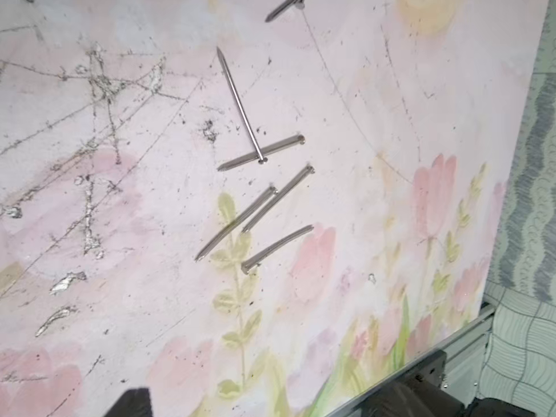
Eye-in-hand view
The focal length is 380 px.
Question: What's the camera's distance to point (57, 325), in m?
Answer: About 0.201 m

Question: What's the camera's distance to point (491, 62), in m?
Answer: About 0.486 m

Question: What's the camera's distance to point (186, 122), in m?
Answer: About 0.223 m

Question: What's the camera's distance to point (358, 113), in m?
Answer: About 0.329 m

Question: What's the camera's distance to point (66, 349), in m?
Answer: About 0.207 m

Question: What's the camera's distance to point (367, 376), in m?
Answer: About 0.451 m

